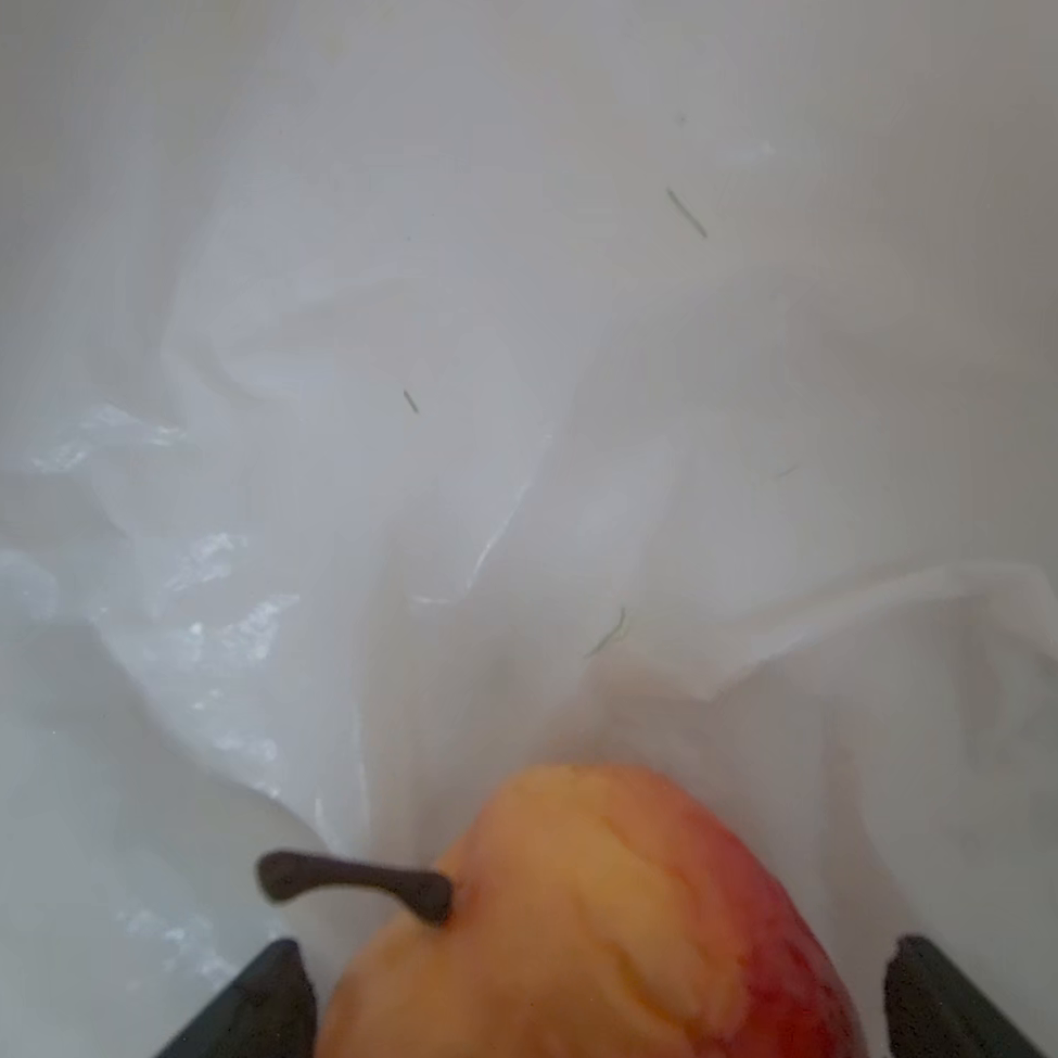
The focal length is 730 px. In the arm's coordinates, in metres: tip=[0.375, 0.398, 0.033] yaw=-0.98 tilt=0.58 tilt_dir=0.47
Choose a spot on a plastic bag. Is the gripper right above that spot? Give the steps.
Plastic bag: pixel (551, 382)
Spot straight below the gripper: (591, 981)
Offset right in the picture ≈ -0.005 m
Offset up in the picture ≈ 0.079 m
Picture right, in the arm's axes = (cos(yaw), sin(yaw)) = (cos(-0.98), sin(-0.98)) = (0.557, -0.830)
Picture up, in the arm's axes = (-sin(yaw), cos(yaw)) = (0.830, 0.557)
Move = offset right × picture right + offset up × picture up = -0.005 × (0.557, -0.830) + 0.079 × (0.830, 0.557) = (0.063, 0.048) m
New position = tip + move = (0.375, 0.398) + (0.063, 0.048) = (0.438, 0.446) m
Distance to move = √(0.063² + 0.048²) = 0.079 m
Lined up (within 0.02 m)? 0.079 ≥ 0.02, so no
